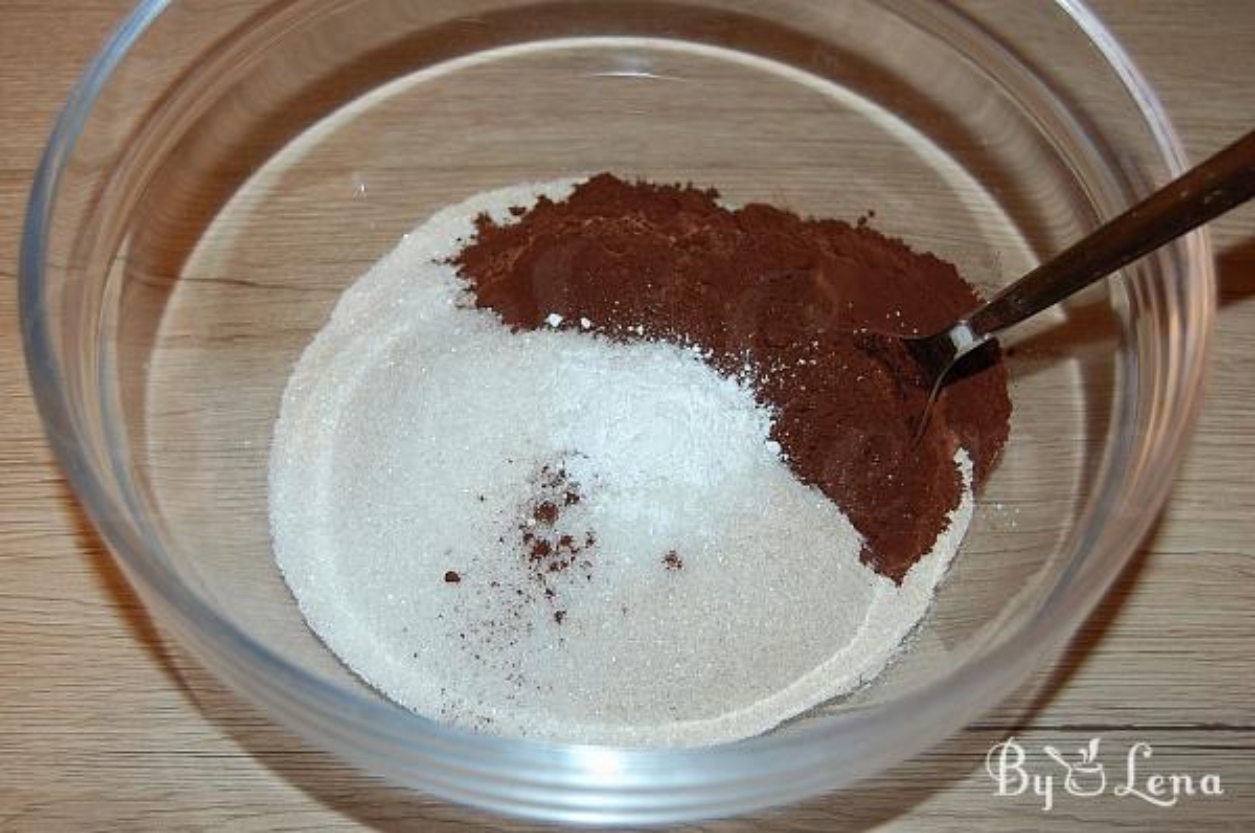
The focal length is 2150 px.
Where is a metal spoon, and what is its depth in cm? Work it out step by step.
Pixel: (1092, 258)
Opposite edges: (921, 367), (1251, 158)
Apparent size = sqrt((1251 - 921)^2 + (367 - 158)^2) = 391 px
Physical size: about 7.0 cm
Distance = focal length * physical size / apparent size = 2150 * 7.0 / 391 = 38.5 cm
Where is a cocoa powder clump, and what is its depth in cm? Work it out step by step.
Pixel: (772, 333)
Opposite edges: (484, 216), (998, 451)
Apparent size = sqrt((998 - 484)^2 + (451 - 216)^2) = 565 px
Physical size: about 11.8 cm
Distance = focal length * physical size / apparent size = 2150 * 11.8 / 565 = 44.9 cm
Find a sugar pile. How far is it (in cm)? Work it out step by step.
Pixel: (559, 522)
Opposite edges: (289, 396), (879, 666)
Apparent size = sqrt((879 - 289)^2 + (666 - 396)^2) = 649 px
Physical size: about 12.8 cm
Distance = focal length * physical size / apparent size = 2150 * 12.8 / 649 = 42.4 cm
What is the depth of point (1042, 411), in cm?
43.9
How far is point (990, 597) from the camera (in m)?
0.422
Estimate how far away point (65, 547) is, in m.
0.427
